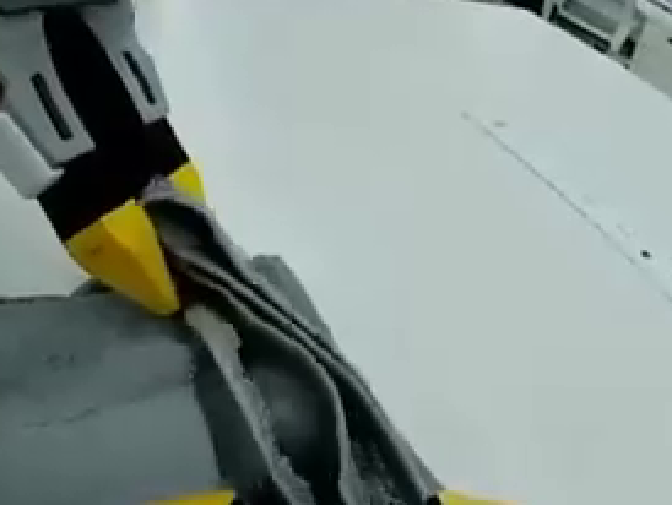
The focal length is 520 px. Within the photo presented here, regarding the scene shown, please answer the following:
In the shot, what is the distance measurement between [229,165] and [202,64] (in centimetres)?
19.0

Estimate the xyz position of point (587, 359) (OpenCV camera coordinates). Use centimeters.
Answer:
(15.3, 6.3, 28.4)

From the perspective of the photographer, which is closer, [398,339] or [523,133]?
[398,339]

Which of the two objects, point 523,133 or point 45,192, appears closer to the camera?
point 45,192

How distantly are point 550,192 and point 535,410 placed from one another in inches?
9.27

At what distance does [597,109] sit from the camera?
630mm

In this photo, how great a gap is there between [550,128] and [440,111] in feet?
0.461

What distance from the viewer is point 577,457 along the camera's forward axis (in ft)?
0.762

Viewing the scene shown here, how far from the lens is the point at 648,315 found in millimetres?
326

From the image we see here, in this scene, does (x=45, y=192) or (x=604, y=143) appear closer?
(x=45, y=192)

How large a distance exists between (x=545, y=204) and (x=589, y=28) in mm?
2619

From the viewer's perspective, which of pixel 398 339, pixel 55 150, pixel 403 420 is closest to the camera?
pixel 55 150

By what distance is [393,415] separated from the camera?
235 millimetres

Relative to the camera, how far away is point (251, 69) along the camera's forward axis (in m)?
0.498

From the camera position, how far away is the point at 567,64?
0.776 metres

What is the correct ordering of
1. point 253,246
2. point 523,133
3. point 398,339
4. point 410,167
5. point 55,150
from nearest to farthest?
point 55,150 < point 398,339 < point 253,246 < point 410,167 < point 523,133

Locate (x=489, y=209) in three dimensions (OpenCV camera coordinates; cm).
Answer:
(11.7, -3.3, 38.3)

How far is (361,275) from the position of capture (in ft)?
0.997

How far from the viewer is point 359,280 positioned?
0.299 metres

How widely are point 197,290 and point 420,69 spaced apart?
1.574ft

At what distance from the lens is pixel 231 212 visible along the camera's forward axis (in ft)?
1.069

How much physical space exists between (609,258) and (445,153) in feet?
0.540

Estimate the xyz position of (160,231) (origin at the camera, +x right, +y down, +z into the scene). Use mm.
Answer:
(-68, -8, 194)
